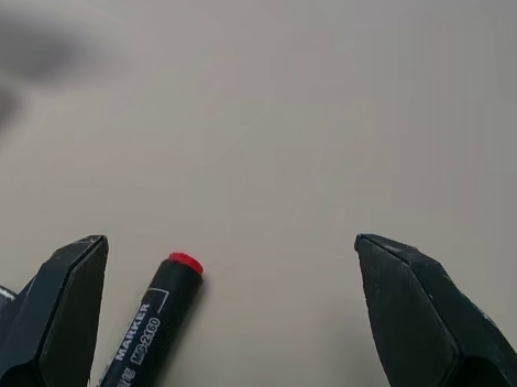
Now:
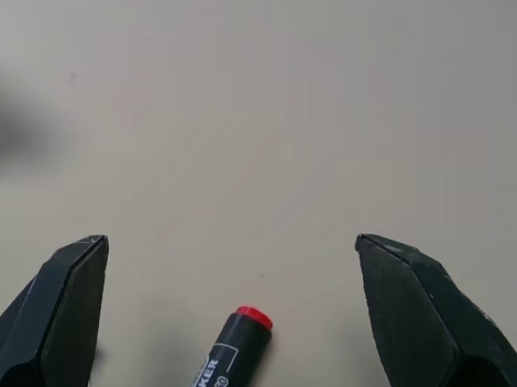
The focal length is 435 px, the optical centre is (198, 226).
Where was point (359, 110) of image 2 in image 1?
[287, 68]
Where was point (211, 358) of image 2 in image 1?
[143, 303]
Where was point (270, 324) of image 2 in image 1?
[200, 269]
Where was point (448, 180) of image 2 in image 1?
[371, 132]
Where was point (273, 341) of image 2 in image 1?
[205, 285]
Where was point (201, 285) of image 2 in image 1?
[134, 236]
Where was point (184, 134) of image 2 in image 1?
[114, 92]
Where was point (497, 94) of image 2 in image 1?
[416, 53]
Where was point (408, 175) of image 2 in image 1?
[334, 128]
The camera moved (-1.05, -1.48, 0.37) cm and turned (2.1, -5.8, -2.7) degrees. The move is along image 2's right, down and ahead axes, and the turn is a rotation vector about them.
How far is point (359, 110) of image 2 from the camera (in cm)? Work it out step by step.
Match in image 1: (287, 68)
Lens distortion: small
With the camera's turn undone = (287, 68) rotated by (-2.1, 5.8, 2.7) degrees = (340, 87)
Disparity in y = 87 - 110 = -23 px
Pixels from centre = 87 - 226 = -139 px
Depth = (focal length × move down - pixels from centre × move ahead) / disparity = (435 × (-1.48) - (-139) × 0.37) / (-23) = (-643.8 - (-51.43)) / (-23) = -592.37 / (-23) = 25.8 cm
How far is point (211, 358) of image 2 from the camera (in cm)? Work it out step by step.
Match in image 1: (143, 303)
Lens distortion: small
With the camera's turn undone = (143, 303) rotated by (-2.1, 5.8, 2.7) degrees = (183, 317)
Disparity in y = 317 - 358 = -41 px
Pixels from centre = 317 - 226 = 91 px
Depth = (focal length × move down - pixels from centre × move ahead) / disparity = (435 × (-1.48) - 91 × 0.37) / (-41) = (-643.8 - 33.67) / (-41) = -677.47 / (-41) = 16.5 cm
